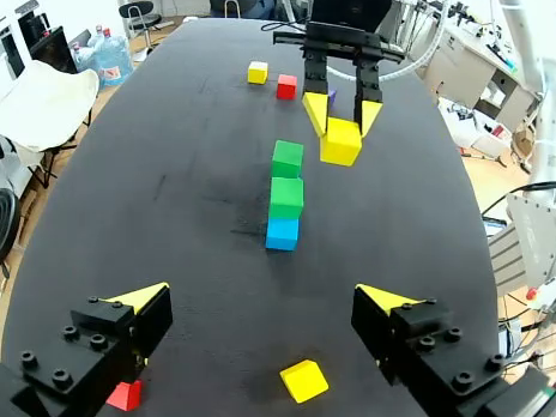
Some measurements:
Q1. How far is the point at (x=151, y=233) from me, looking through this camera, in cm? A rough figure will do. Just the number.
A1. 26

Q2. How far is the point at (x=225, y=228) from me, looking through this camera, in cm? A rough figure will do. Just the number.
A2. 28

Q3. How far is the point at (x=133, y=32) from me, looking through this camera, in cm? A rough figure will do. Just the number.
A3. 196

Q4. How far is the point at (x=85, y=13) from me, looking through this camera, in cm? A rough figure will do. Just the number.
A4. 124

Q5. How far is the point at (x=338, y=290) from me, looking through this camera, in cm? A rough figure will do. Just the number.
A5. 26

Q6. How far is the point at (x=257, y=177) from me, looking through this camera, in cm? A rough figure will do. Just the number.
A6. 31

